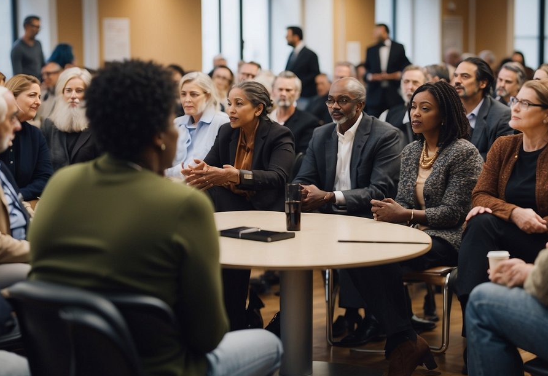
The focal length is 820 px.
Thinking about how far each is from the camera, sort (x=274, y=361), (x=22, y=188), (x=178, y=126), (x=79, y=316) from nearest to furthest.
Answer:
(x=79, y=316) → (x=274, y=361) → (x=22, y=188) → (x=178, y=126)

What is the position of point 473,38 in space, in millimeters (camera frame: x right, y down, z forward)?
(4314, -3236, 17679)

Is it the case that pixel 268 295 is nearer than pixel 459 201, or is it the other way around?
pixel 459 201

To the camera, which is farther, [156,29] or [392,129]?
[156,29]

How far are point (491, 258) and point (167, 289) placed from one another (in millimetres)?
1264

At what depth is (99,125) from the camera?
7.28 ft

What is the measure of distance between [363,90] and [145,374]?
2950mm

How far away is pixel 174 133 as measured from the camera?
2326 millimetres

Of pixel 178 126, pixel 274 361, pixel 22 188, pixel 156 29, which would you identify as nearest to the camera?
pixel 274 361

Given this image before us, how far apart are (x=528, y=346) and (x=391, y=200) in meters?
1.48

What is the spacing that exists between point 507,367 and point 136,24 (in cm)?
1011

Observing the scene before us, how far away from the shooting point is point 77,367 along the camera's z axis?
210 centimetres

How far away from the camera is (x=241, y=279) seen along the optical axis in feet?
13.8

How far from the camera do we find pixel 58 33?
1108cm

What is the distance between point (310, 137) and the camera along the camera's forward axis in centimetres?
620

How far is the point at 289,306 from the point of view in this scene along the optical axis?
370cm

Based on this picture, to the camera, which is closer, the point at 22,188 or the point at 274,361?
the point at 274,361

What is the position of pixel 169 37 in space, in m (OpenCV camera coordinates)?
(-1.59, -2.29, 12.53)

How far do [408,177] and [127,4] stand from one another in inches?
332

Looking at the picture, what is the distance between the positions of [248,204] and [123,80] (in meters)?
2.52

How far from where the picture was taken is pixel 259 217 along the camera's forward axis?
404 centimetres

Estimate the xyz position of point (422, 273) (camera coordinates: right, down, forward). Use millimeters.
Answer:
(717, 414, 3986)

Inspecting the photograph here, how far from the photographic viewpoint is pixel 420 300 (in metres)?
5.46
